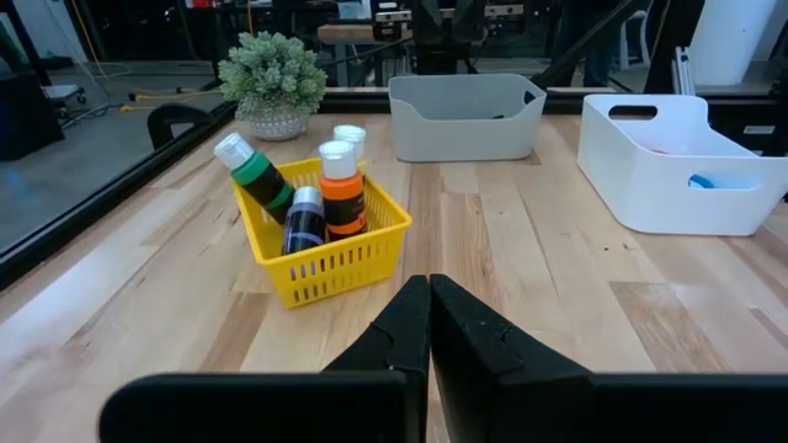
Verify: width of the gray bin @ [466, 123] > 4.2 inches? Reply YES or NO.
YES
In three-dimensional space, how far apart are the yellow basket @ [323, 262] and the white bin @ [671, 197], in inches? Round it. Spell it out.
Twelve inches
Tell me the distance from the camera to the yellow basket @ [323, 262]. Measure in inches. Round it. Spell it out.
Eleven inches
